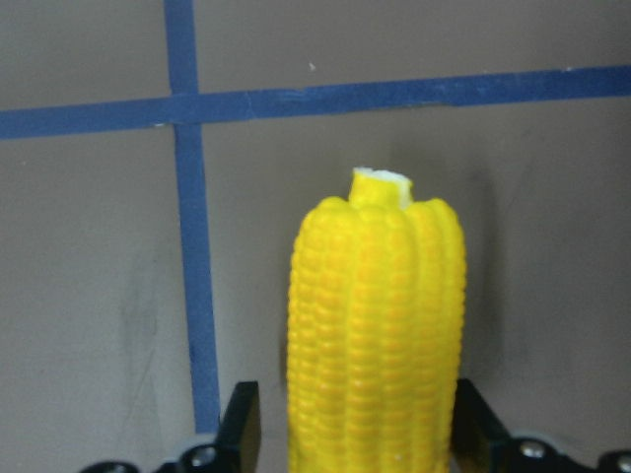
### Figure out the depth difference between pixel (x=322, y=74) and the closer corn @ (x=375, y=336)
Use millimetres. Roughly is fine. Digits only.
41

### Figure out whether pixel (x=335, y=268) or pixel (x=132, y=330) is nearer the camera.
pixel (x=335, y=268)

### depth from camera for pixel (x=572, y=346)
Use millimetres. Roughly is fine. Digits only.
157

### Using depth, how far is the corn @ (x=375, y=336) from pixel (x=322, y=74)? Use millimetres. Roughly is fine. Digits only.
90

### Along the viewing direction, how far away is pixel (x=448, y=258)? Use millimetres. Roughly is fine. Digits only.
118

